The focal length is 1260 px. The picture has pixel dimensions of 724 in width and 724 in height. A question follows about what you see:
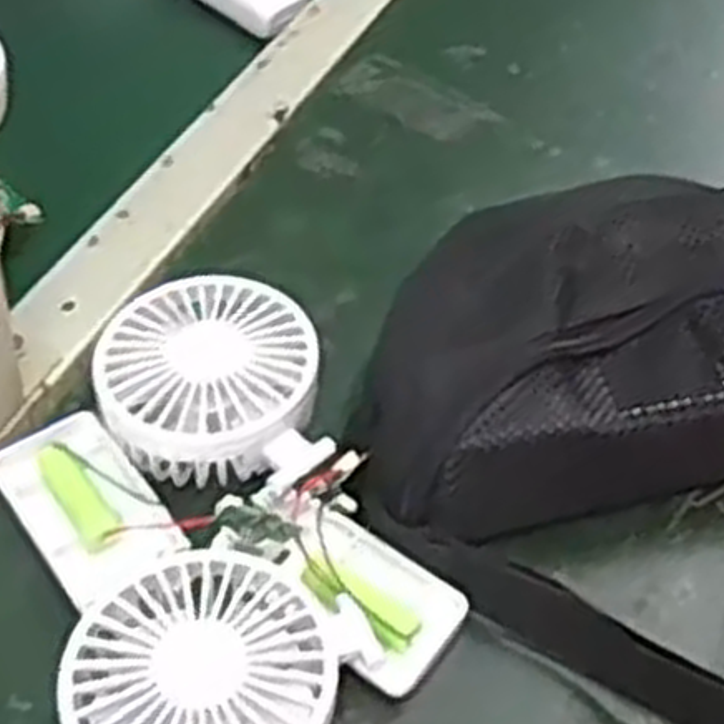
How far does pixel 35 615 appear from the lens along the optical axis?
487 millimetres

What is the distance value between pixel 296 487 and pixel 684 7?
1.483 ft

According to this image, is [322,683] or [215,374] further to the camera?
[215,374]

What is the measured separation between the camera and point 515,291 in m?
0.52

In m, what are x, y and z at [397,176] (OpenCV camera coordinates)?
(0.019, -0.097, 0.658)

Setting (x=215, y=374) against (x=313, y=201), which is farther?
(x=313, y=201)

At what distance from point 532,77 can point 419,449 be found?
0.31m

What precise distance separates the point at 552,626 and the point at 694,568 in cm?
7.4

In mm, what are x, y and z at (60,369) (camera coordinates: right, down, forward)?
(-129, 2, 562)

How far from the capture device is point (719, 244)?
0.54 meters

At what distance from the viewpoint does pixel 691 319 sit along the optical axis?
0.52 metres

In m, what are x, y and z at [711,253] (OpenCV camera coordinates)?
(0.151, -0.047, 0.535)

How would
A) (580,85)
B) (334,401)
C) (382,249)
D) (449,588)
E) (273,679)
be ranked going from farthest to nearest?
(580,85) > (382,249) > (334,401) > (449,588) > (273,679)

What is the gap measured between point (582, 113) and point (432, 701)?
363 mm

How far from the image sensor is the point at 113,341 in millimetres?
528

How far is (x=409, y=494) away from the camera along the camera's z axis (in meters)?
0.49

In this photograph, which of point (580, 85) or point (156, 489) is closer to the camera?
point (156, 489)

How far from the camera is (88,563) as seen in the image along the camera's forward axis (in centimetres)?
49.6

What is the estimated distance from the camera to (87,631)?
44.5cm

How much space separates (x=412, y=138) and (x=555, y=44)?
0.432 ft

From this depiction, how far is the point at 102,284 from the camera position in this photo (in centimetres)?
59.3

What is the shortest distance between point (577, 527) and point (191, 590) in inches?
6.23

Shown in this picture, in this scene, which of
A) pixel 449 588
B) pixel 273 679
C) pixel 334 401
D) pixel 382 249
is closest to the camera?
pixel 273 679
